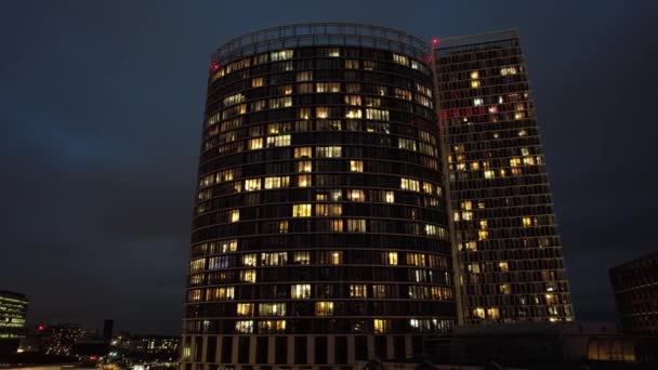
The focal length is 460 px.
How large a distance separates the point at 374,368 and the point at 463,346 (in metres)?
19.9

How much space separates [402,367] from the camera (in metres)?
60.9

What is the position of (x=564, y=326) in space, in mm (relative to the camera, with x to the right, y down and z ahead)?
(38335, 23001, 74312)

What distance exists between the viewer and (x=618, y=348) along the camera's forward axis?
2405 inches

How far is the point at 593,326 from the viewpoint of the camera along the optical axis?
246 ft

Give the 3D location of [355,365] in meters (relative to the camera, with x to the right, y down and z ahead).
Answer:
(4.59, 31.20, 79.00)

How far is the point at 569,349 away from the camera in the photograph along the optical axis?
2704 inches

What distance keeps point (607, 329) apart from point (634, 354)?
59.0 ft

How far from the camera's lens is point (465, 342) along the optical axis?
7344 cm

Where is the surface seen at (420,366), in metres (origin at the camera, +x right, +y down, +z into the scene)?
(9.95, 19.71, 49.62)

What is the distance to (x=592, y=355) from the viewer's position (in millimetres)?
63812

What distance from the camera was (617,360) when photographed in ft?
195

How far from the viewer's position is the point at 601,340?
63.9 metres

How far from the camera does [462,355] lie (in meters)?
69.9
